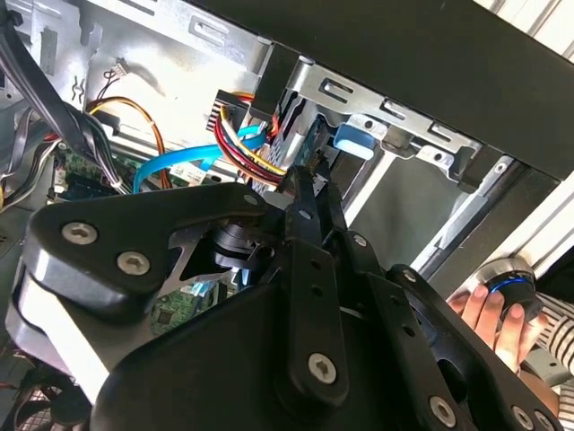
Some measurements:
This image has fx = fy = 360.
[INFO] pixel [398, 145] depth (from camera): 15.8cm
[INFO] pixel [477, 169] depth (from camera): 14.6cm
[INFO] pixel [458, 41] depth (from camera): 11.3cm
